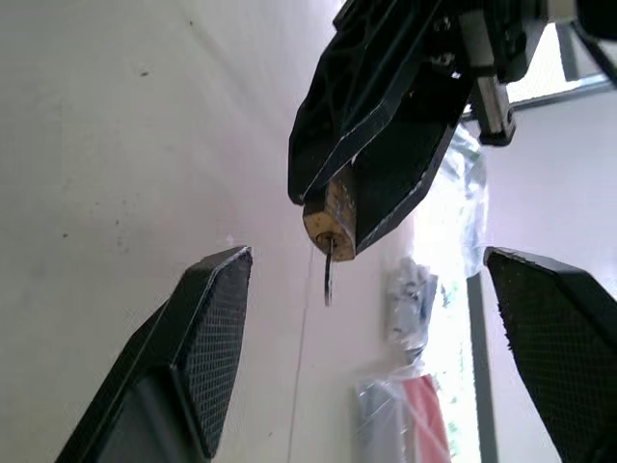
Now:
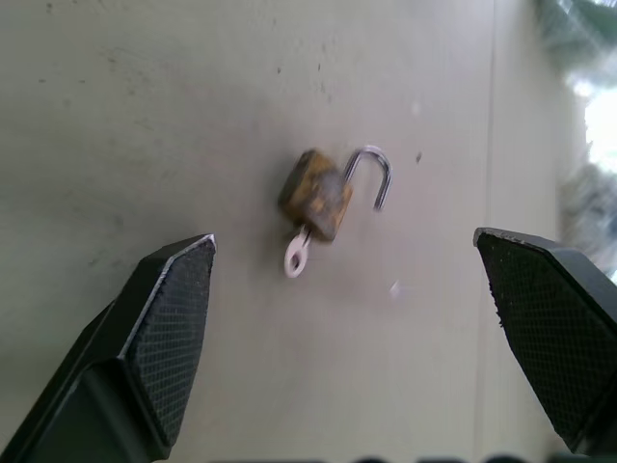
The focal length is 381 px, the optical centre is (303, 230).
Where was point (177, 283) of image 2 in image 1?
on the gripper
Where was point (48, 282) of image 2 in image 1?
out of view
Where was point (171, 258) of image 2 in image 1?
on the gripper
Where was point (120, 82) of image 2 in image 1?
out of view
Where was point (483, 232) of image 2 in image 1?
on the gripper
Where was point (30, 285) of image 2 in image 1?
out of view
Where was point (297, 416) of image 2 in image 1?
out of view
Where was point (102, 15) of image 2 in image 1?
out of view
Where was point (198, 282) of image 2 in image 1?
on the gripper
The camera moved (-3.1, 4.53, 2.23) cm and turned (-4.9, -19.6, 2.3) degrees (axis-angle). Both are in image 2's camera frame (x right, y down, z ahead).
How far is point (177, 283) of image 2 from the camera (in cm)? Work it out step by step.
Same point in image 1: it moves with the camera, so can't triangulate
Estimated depth ≈ 7.5 cm
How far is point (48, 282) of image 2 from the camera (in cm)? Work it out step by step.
Same point in image 1: out of view, so can't triangulate
Estimated depth ≈ 7.9 cm
